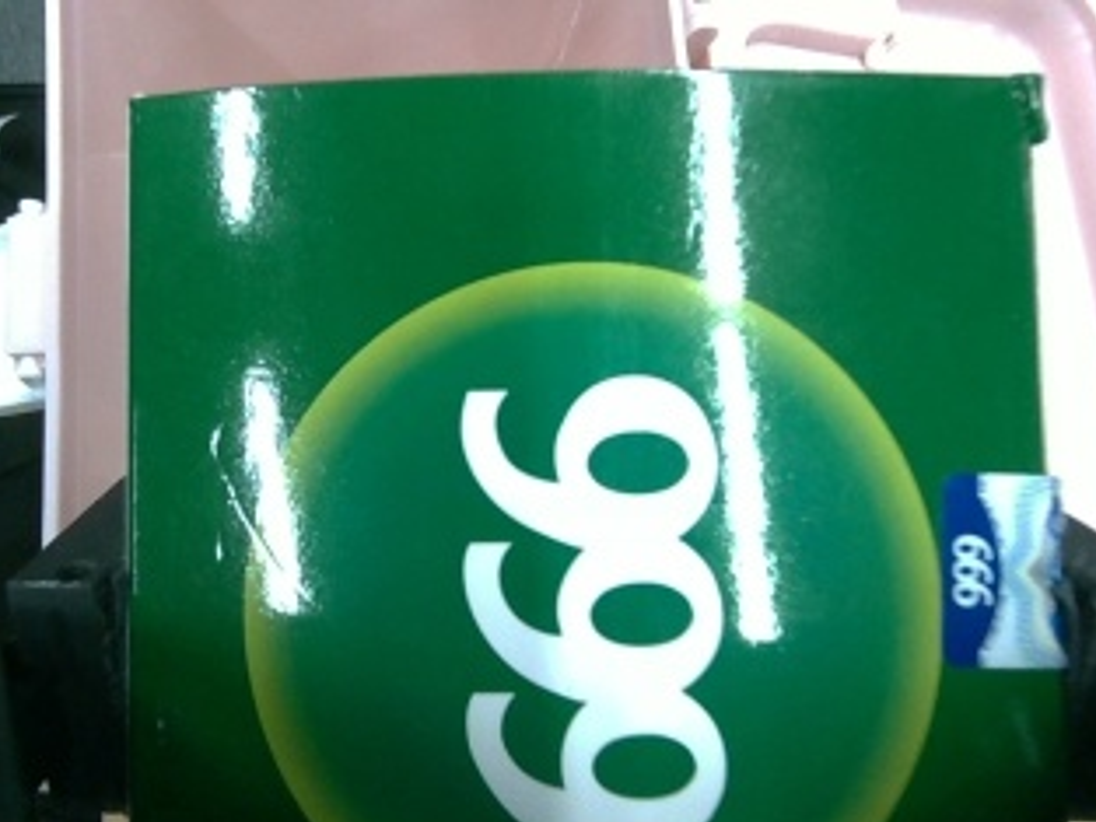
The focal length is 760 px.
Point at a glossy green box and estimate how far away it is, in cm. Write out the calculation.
Position in the image: (586, 327)
Endpoints: (131, 454), (1041, 454)
Apparent size = 1041 - 131 = 910 px
Actual size ≈ 7.9 cm
Depth = focal length · actual size / apparent size = 760 · 7.9 / 910 = 6.6 cm
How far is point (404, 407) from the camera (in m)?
0.064
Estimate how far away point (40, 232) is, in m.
0.166
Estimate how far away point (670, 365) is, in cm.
6.4
